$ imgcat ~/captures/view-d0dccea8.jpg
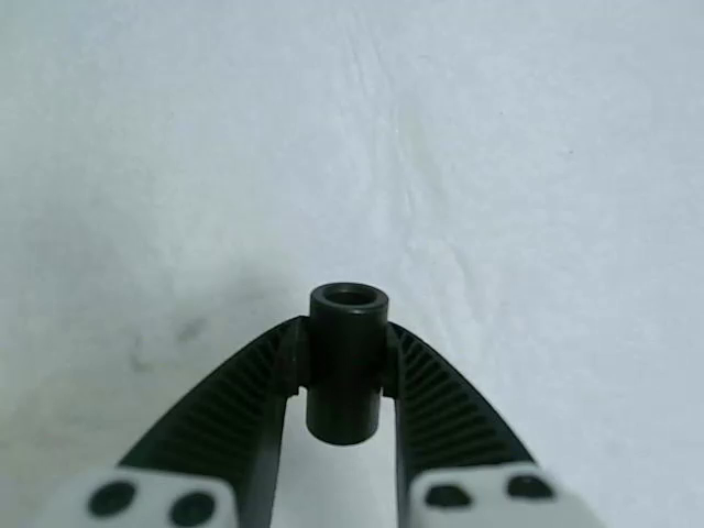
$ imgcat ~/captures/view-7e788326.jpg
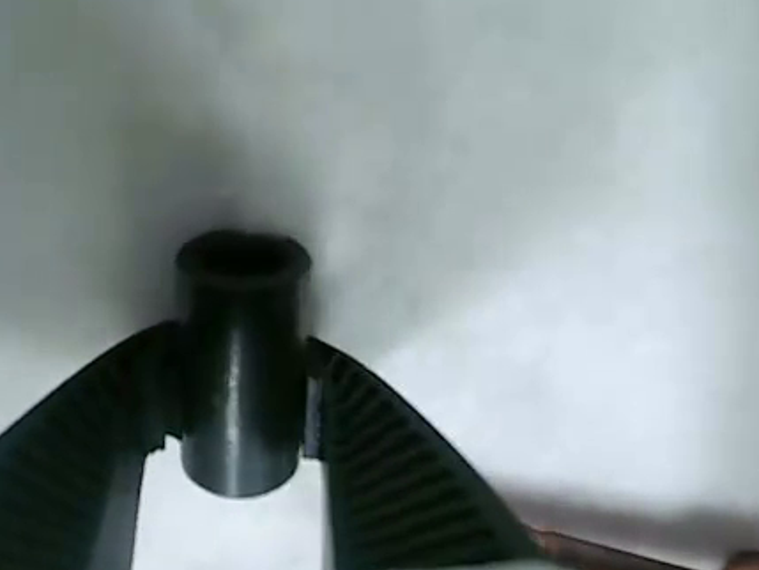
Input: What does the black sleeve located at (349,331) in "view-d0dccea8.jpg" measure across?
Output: 2.0 centimetres.
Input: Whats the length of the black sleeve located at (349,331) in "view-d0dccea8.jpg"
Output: 4.3 centimetres.
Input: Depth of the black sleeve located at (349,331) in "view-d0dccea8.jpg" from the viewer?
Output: 12.3 centimetres.
